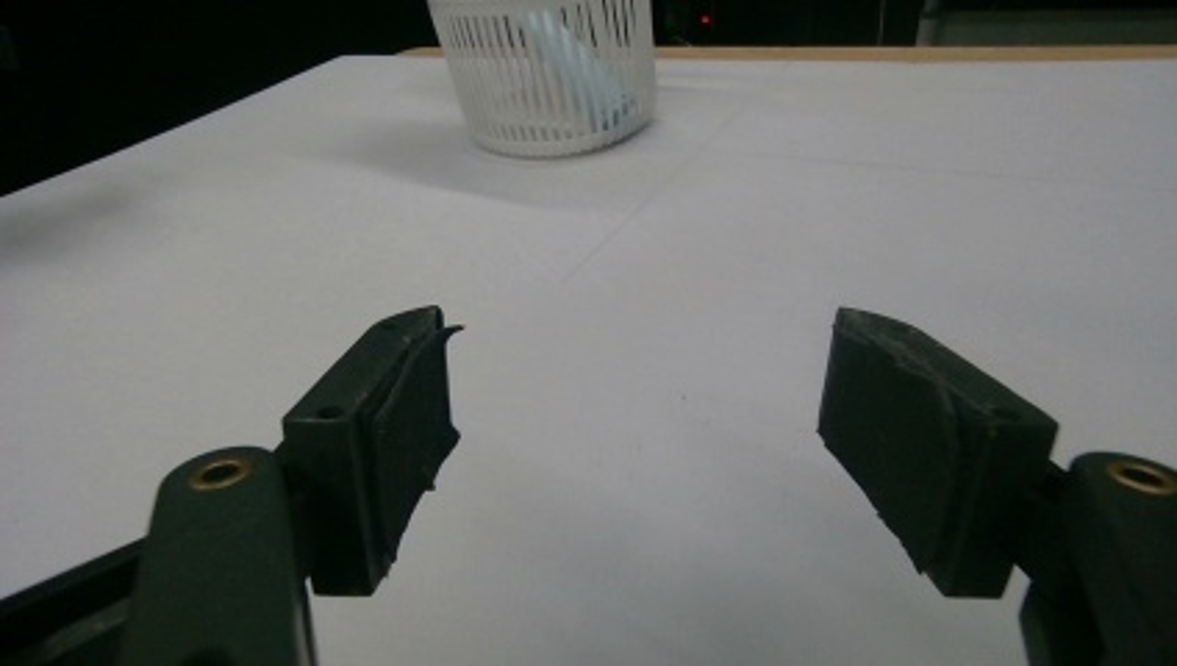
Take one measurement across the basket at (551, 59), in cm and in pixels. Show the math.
True span ≈ 11.7 cm
Edge pixels: (453, 79), (653, 79)
Span in the image = 653 - 453 = 200 px
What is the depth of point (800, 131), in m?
0.327
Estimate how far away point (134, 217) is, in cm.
39.4
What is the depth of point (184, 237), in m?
0.357
